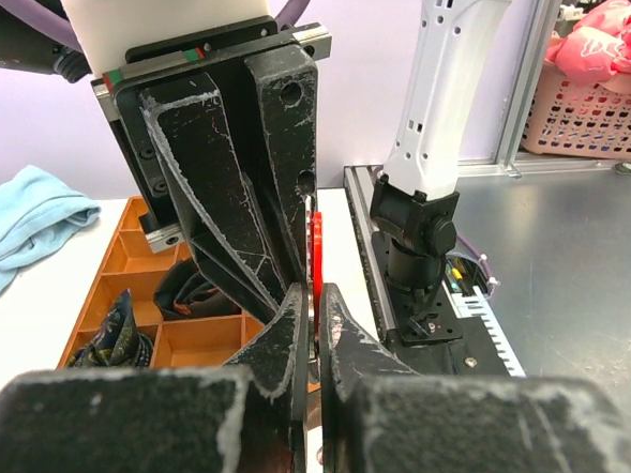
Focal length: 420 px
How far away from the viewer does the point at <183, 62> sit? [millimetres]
122 millimetres
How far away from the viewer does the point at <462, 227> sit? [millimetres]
617 millimetres
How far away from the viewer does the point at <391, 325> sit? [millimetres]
470 millimetres
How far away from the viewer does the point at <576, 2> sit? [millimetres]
1067 millimetres
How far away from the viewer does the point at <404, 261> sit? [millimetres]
474 millimetres
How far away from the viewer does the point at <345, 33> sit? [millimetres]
629 millimetres
